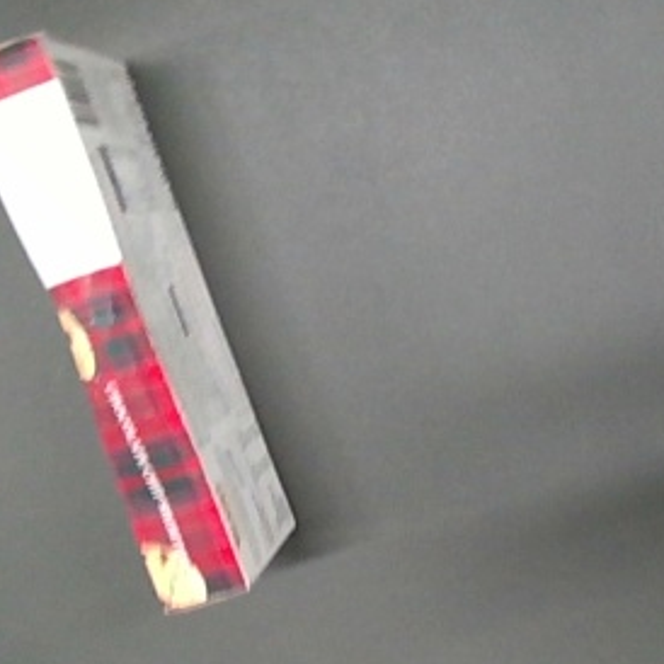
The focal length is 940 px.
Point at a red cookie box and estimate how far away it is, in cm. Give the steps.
Pixel: (119, 321)
Edge pixels: (23, 38), (246, 589)
Size in the image = √((246 - 23)² + (589 - 38)²) = 594 px
Actual size ≈ 23.3 cm
Distance from the camera = focal length · actual size / size in the image = 940 · 23.3 / 594 = 36.9 cm
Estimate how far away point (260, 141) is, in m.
0.434
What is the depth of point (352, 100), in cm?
42.6
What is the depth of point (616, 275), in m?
0.432
